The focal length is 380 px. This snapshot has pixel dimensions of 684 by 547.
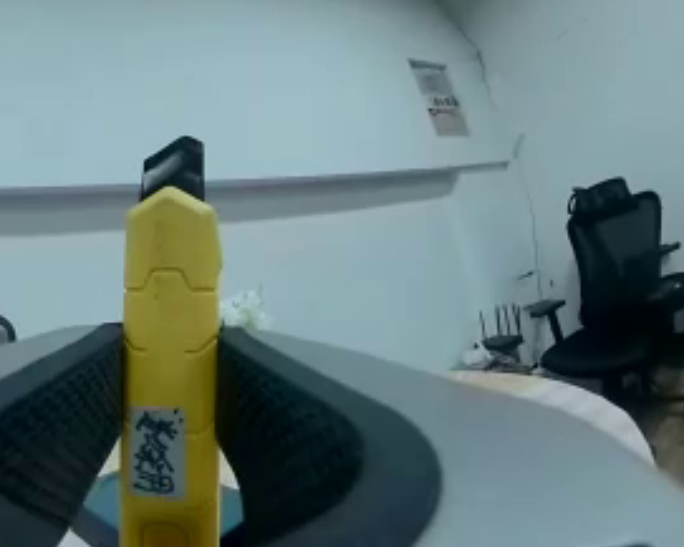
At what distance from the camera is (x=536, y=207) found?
9.690 feet

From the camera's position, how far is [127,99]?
1.195m

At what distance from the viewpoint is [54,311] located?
43.73 inches

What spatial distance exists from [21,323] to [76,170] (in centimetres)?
59.4

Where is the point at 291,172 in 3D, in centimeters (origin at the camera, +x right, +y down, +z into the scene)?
(-20.6, -43.5, 164.9)

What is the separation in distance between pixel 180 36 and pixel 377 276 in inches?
61.03

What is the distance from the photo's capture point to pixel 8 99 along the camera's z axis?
895 mm

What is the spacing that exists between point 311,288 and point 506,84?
2293 millimetres

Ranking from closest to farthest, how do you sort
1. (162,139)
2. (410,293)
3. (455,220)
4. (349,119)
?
(162,139) < (349,119) < (410,293) < (455,220)

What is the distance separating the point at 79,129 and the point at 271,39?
112.4 centimetres

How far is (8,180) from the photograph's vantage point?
2.985 feet

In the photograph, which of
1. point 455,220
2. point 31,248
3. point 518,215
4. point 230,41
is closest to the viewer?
point 31,248

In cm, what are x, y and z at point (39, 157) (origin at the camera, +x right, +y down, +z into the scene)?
(-101.4, -35.0, 97.6)

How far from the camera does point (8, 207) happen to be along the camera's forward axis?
3.283 ft

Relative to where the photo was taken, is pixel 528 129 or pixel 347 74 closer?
pixel 347 74

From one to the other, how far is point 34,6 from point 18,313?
50.92 inches

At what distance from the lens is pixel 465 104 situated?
270.7 cm

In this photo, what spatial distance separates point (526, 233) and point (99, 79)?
9.727 ft

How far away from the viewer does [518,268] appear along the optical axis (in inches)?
112.36

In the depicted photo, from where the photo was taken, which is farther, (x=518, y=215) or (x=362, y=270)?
(x=518, y=215)

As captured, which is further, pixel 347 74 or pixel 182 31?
pixel 347 74

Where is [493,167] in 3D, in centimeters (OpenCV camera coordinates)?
(113.2, -70.6, 285.3)

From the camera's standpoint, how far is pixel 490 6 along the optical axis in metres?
2.685
